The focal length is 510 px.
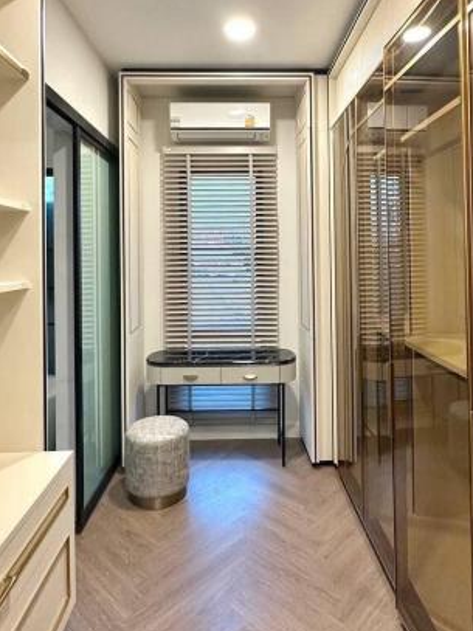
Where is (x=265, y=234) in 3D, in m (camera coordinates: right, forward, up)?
(0.23, 3.94, 0.65)

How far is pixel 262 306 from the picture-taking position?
13.2 ft

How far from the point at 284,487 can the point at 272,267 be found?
1.58 m

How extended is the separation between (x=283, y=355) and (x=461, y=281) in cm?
231

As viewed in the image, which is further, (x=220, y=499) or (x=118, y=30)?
(x=220, y=499)

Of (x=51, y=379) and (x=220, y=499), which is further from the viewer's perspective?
(x=220, y=499)

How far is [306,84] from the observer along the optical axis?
3312 mm

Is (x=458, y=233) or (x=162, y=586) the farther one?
(x=162, y=586)

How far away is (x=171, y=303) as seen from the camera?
13.1 ft

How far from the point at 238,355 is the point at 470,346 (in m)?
2.45

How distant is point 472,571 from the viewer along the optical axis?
1525 millimetres

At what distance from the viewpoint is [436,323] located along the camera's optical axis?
5.70 ft

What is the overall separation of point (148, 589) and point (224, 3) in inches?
109

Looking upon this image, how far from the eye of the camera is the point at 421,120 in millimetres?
1723

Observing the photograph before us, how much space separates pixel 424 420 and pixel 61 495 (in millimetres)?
1230

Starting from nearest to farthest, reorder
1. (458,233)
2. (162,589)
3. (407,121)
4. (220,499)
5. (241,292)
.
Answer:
1. (458,233)
2. (407,121)
3. (162,589)
4. (220,499)
5. (241,292)

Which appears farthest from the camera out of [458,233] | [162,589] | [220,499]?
[220,499]

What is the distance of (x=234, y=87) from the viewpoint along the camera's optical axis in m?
3.60

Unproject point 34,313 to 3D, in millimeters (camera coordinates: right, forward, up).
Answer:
(-630, 1614, 13)

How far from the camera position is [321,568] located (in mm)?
2569

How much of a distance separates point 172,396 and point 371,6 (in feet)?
9.96

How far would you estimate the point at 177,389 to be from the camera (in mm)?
4120

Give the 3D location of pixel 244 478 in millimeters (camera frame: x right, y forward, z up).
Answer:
(55, 3510, -1047)
